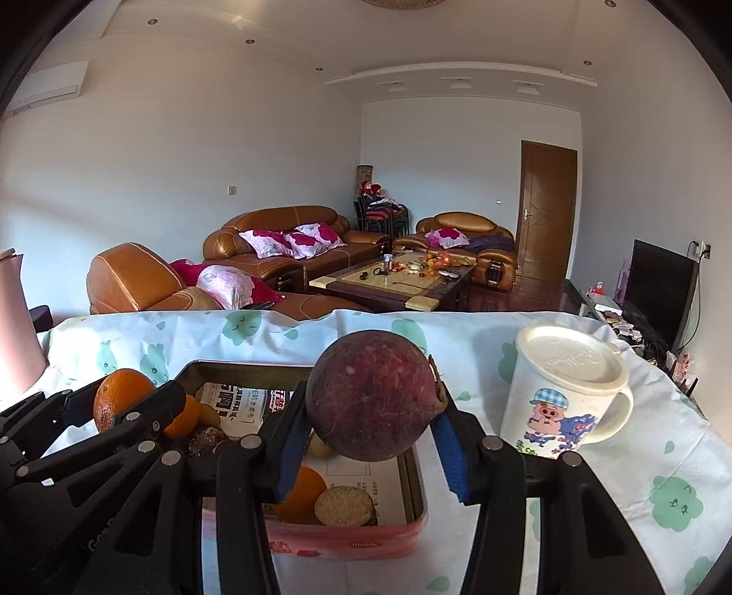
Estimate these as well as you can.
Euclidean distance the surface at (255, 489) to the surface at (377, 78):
4.34 m
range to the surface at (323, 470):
0.19 m
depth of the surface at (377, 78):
2.85 m
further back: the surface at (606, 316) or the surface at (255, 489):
the surface at (606, 316)
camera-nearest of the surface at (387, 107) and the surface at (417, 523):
the surface at (417, 523)
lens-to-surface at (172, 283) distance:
1.00 m
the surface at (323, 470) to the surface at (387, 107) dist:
5.00 m
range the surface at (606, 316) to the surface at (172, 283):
2.41 m
